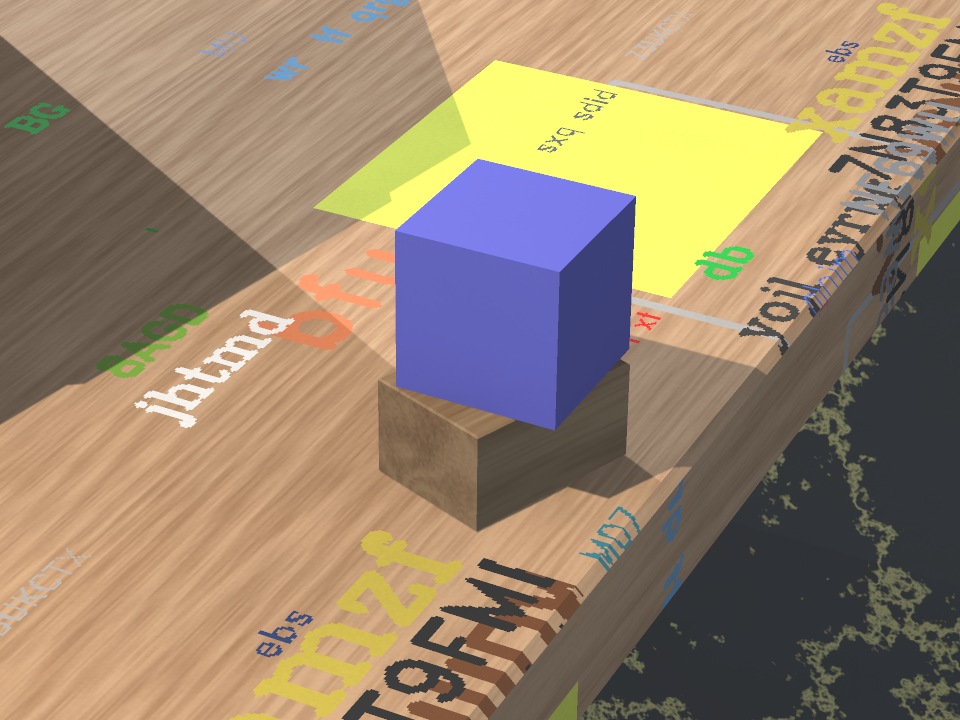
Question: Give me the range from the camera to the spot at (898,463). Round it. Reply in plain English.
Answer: The depth is 97 cm.

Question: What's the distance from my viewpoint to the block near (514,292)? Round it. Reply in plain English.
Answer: That's 45 cm.

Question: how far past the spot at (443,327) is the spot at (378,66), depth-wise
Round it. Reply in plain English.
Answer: It's 18 cm farther away.

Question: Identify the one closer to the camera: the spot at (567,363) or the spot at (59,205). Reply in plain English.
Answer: Going with the spot at (567,363).

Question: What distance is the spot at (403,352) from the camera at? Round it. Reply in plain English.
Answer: Close to 47 cm.

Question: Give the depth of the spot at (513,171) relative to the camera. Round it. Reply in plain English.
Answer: 48 cm from the camera.

